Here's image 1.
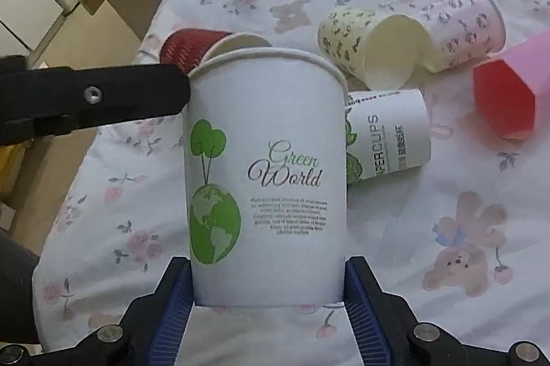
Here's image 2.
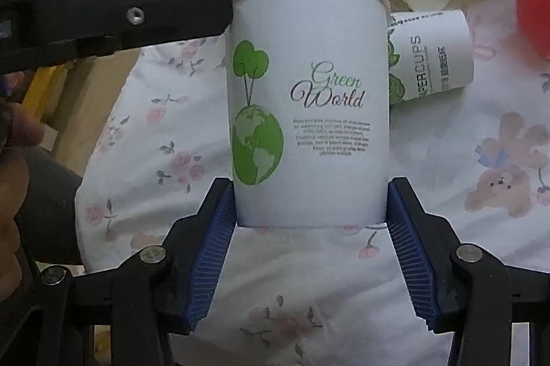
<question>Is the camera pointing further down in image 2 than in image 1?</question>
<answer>Yes.</answer>
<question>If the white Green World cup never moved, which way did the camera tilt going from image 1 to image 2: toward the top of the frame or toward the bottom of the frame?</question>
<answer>Toward the bottom of the frame.</answer>
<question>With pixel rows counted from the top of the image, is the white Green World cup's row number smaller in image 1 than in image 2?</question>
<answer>No.</answer>
